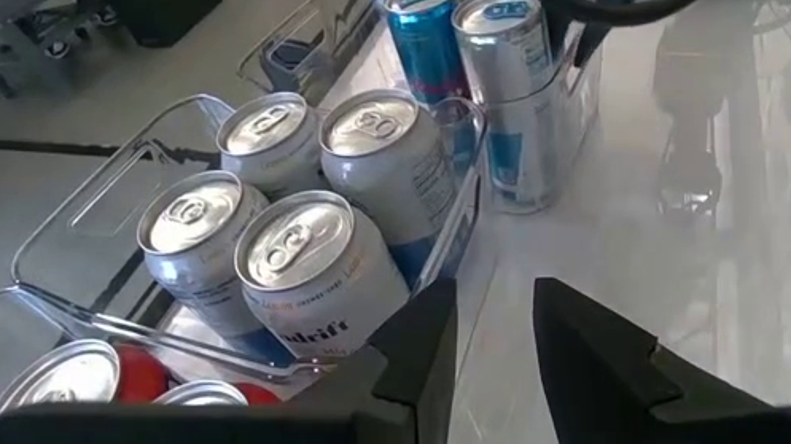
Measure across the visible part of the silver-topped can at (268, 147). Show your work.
Actual size ≈ 5.2 cm
Edges: (221, 158), (316, 137)
Size in pixels = √((316 - 221)² + (158 - 137)²) = 97 px
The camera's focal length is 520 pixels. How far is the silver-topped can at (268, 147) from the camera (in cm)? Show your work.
Distance from the camera = focal length × actual size / size in pixels = 520 × 5.2 / 97 = 27.9 cm
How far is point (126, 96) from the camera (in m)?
2.835
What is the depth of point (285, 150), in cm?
27.3
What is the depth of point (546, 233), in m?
0.350
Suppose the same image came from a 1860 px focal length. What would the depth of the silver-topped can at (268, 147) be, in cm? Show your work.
Distance from the camera = focal length × actual size / size in pixels = 1860 × 5.2 / 97 = 99.7 cm
